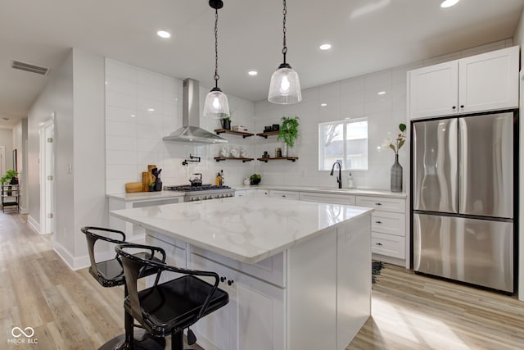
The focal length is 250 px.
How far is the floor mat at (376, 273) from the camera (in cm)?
312.0
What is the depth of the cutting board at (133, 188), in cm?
351.6
